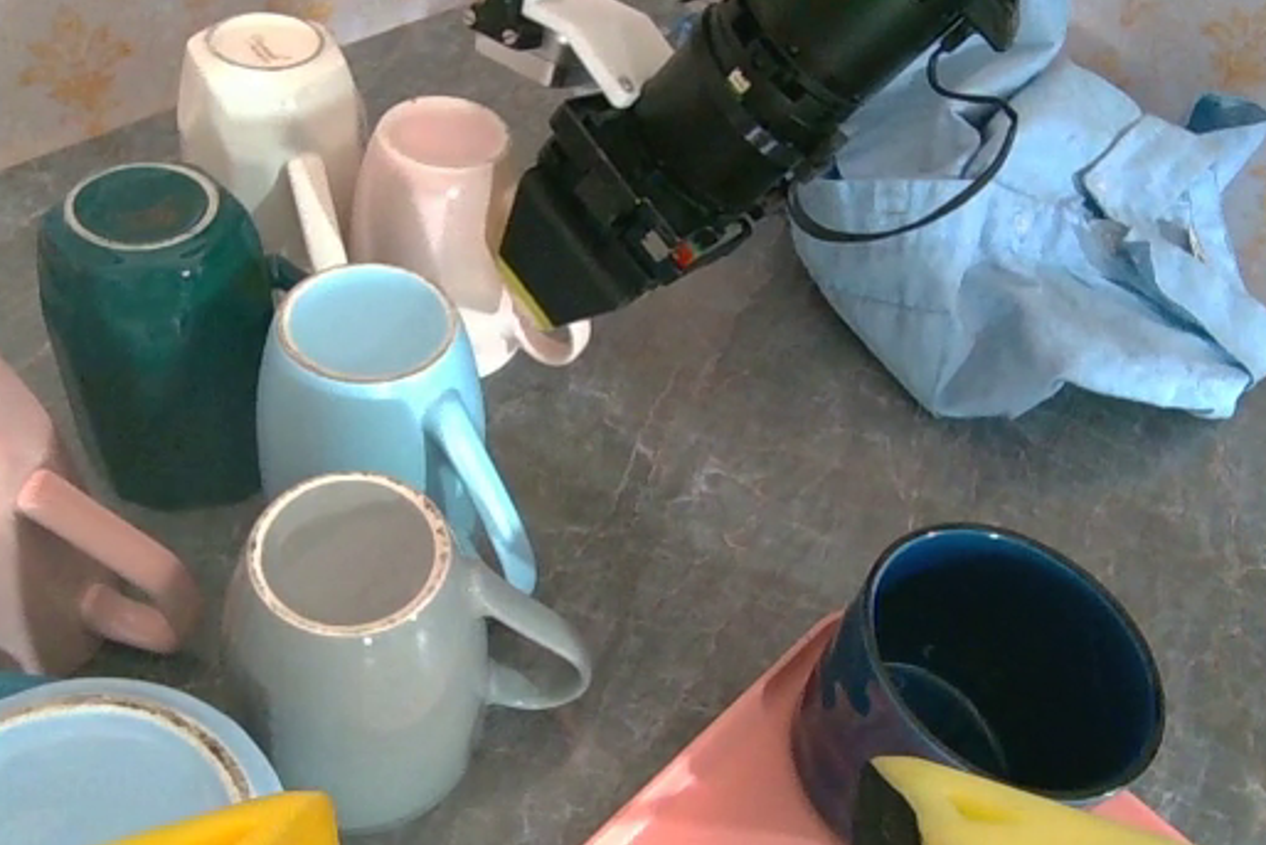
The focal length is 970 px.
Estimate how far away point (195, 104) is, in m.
0.384
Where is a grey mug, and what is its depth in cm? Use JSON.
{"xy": [350, 636], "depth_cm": 23.6}
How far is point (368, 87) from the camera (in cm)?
58.5
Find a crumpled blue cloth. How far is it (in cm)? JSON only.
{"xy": [1038, 267], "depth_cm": 46.9}
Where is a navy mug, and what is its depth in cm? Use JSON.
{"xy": [988, 686], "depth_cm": 33.9}
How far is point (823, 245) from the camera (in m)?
0.470
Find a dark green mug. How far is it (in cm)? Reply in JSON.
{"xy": [153, 314], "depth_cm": 30.7}
